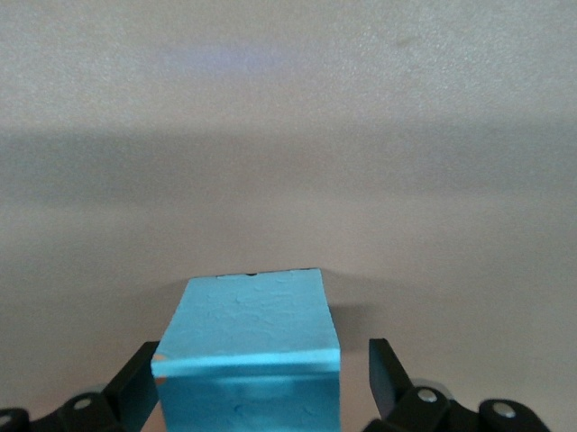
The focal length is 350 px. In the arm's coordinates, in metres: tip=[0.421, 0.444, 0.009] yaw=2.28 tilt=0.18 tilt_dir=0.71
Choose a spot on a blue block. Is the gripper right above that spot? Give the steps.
Blue block: pixel (247, 359)
Going straight down, the gripper lands at: (267, 344)
Offset right in the picture ≈ -0.003 m
Offset up in the picture ≈ 0.029 m (measured in the arm's xy plane; from this camera angle, the point appears below the landing spot)
Picture right, in the arm's axes = (cos(yaw), sin(yaw)) = (cos(2.28), sin(2.28)) = (-0.651, 0.759)
Picture up, in the arm's axes = (-sin(yaw), cos(yaw)) = (-0.759, -0.651)
Move = offset right × picture right + offset up × picture up = -0.003 × (-0.651, 0.759) + 0.029 × (-0.759, -0.651) = (-0.020, -0.021) m
Target = tip + move = (0.421, 0.444) + (-0.020, -0.021) = (0.401, 0.423) m
Distance to move = √((-0.020)² + (-0.021)²) = 0.029 m
Lined up (within 0.02 m)? 0.029 ≥ 0.02, so no
